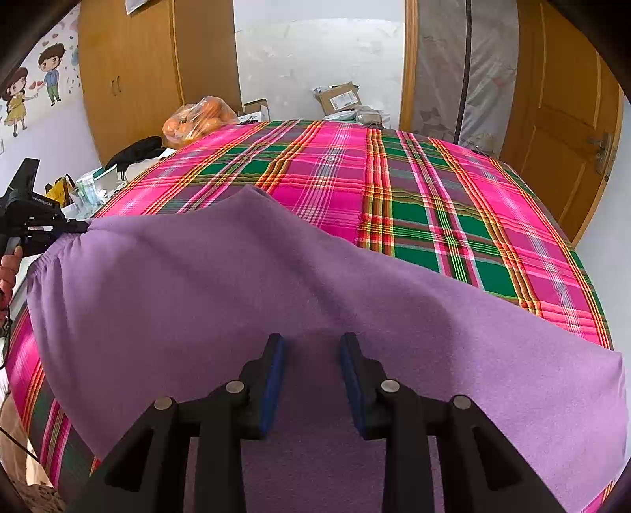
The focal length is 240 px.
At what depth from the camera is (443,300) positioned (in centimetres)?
13.1

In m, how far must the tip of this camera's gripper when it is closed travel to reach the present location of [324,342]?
0.011

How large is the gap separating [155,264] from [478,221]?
31.9 cm

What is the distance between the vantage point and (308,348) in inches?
4.66

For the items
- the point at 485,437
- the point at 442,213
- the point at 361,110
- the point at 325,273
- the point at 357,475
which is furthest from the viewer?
the point at 361,110

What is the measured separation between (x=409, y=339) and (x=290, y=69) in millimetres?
1499

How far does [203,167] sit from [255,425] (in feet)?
1.228

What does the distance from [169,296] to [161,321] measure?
0.78 inches

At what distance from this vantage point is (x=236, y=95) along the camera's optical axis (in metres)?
1.095

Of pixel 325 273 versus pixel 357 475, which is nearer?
pixel 357 475

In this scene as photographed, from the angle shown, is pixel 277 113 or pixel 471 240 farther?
pixel 277 113

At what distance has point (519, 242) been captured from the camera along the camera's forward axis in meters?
0.198

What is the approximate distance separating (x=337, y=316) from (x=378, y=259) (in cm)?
5.0

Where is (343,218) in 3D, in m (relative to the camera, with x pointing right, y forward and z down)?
(0.028, 0.217, -0.054)

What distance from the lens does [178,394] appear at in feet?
0.339

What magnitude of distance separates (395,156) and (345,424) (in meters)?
0.373

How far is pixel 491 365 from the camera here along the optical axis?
0.103 meters

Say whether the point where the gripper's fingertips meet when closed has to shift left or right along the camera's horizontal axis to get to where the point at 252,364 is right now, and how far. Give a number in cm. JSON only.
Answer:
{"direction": "left", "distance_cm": 2.6}

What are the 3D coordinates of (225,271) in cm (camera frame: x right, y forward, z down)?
(-5.7, 15.1, -0.4)

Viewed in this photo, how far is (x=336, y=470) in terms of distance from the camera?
8.1 centimetres

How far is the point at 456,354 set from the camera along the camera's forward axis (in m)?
0.109

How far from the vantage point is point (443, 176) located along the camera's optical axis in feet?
0.967

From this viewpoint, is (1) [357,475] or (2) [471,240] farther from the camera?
(2) [471,240]

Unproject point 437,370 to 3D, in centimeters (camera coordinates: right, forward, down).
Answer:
(6.3, 10.5, 4.8)

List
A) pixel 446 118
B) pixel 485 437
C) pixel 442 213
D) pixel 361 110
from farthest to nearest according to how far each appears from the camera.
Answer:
pixel 446 118 → pixel 361 110 → pixel 442 213 → pixel 485 437

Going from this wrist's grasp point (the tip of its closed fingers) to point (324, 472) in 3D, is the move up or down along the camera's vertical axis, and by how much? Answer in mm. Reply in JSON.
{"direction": "down", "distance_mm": 49}

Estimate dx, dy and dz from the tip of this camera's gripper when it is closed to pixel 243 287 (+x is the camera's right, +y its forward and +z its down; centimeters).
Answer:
(-4.3, 1.4, -3.0)
